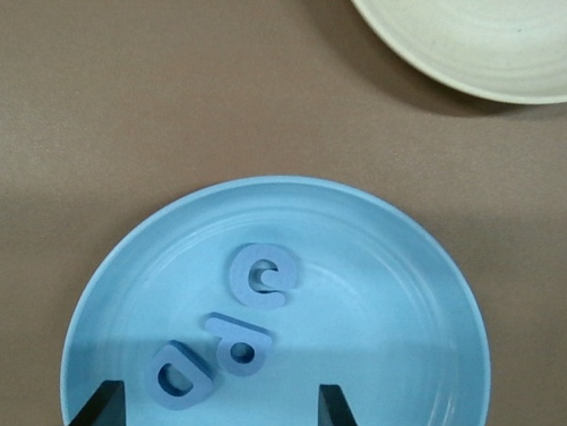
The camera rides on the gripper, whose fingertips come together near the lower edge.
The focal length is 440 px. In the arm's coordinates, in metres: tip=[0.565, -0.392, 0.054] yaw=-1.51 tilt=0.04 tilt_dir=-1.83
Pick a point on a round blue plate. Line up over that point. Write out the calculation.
Round blue plate: at (414, 299)
Going straight down, the gripper lands at: (224, 363)
Gap right in the picture ≈ 0.094 m
Gap up in the picture ≈ 0.030 m
Picture right, in the arm's axes = (cos(yaw), sin(yaw)) = (cos(-1.51), sin(-1.51)) = (0.061, -0.998)
Picture up, in the arm's axes = (-sin(yaw), cos(yaw)) = (0.998, 0.061)
Move = gap right * picture right + gap up * picture up = 0.094 * (0.061, -0.998) + 0.030 * (0.998, 0.061) = (0.036, -0.092) m
Target = tip + move = (0.565, -0.392) + (0.036, -0.092) = (0.601, -0.484) m
Distance to move = sqrt(0.036^2 + (-0.092)^2) = 0.099 m
Lined up before the move (within 0.02 m)? 0.099 >= 0.02, so no
